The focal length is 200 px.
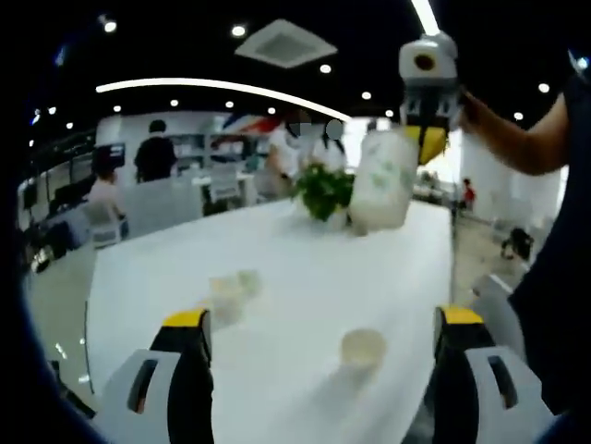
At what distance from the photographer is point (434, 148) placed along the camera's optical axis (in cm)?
16.5

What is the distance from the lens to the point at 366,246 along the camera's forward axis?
2.594 feet

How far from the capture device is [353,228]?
95.6 cm

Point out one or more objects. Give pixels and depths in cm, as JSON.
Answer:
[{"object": "upright paper cup", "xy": [362, 350], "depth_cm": 24.2}, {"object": "potted green plant", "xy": [322, 190], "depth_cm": 79.5}, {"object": "white table", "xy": [277, 240], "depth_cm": 80.0}]

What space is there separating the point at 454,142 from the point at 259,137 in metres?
5.89

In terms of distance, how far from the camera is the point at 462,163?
4.16m

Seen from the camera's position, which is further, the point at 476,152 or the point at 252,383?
the point at 476,152

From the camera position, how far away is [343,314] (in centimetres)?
42.5

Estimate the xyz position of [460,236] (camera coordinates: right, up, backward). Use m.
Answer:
(3.050, -0.181, -3.337)

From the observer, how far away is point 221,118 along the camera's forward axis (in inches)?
178.22

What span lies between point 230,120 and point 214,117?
1.760ft

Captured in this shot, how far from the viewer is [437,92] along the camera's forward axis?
170mm

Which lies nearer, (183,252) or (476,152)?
(183,252)

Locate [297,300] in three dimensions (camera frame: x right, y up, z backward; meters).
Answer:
(-0.044, -0.181, -0.469)

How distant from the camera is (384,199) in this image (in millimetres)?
155

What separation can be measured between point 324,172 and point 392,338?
0.73 meters

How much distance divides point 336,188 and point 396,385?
720 millimetres

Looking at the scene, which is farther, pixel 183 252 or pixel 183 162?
pixel 183 162
